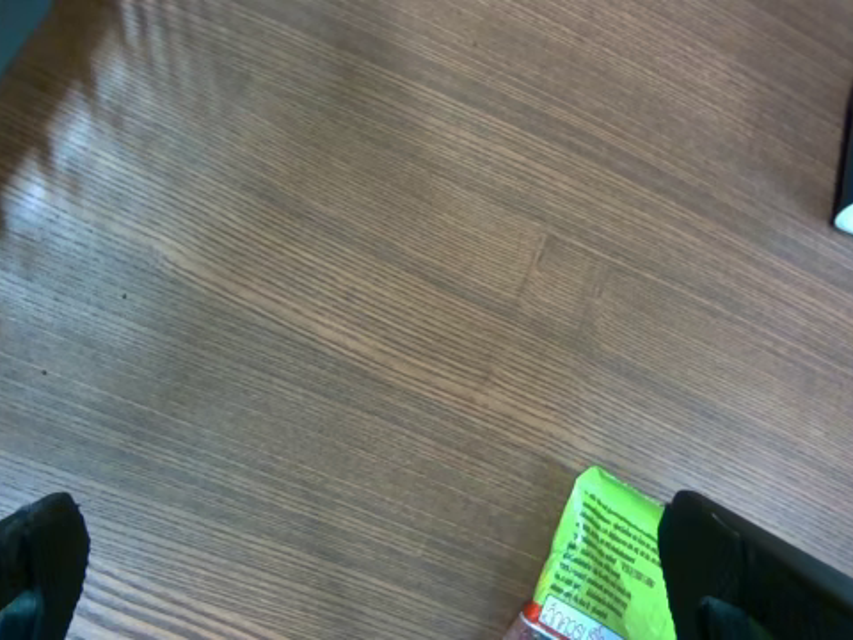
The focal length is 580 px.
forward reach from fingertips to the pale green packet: 0.10 m.
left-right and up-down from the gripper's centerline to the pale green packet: Right 0.10 m and down 0.14 m.
